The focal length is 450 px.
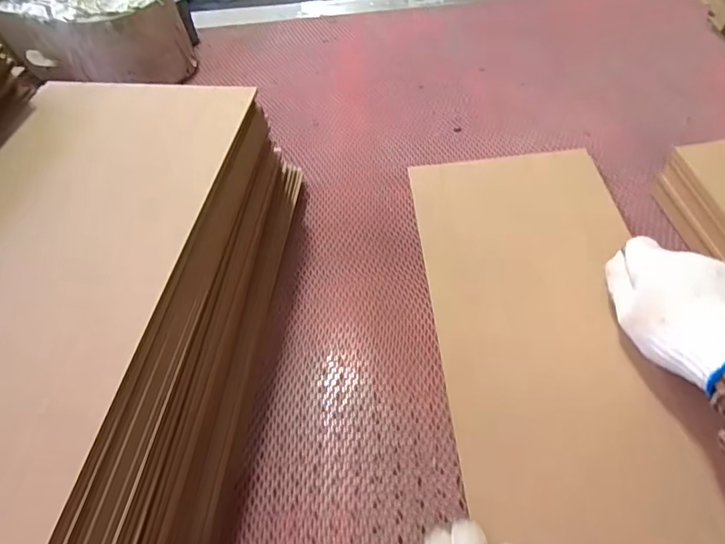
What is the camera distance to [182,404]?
28.4cm

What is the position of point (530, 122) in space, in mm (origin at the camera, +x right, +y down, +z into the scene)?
(206, -184, 543)

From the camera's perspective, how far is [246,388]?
1.233 ft

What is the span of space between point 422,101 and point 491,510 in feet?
1.546

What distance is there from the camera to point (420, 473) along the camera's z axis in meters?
0.357

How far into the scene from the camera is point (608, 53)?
619mm

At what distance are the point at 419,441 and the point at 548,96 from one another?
0.455m

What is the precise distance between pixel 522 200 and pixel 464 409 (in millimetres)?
227

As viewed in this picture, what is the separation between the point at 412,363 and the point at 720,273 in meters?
0.243

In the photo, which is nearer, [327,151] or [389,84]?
[327,151]

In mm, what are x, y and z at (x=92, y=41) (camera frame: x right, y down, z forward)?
(-354, -302, 567)

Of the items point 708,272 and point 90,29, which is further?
point 90,29

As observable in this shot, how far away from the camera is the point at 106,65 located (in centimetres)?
59.4

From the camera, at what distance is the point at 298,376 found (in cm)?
40.8

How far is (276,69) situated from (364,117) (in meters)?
0.178

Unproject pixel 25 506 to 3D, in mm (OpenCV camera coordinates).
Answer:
(-214, 148, 294)

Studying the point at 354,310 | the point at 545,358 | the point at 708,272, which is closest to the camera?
the point at 708,272

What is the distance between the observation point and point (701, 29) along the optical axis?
60.8cm

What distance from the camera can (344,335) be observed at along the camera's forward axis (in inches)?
16.77

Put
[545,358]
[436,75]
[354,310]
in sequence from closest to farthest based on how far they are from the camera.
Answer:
[545,358]
[354,310]
[436,75]

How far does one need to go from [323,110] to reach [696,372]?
0.486 meters

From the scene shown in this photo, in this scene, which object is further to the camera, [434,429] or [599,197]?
[599,197]

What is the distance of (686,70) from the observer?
566mm
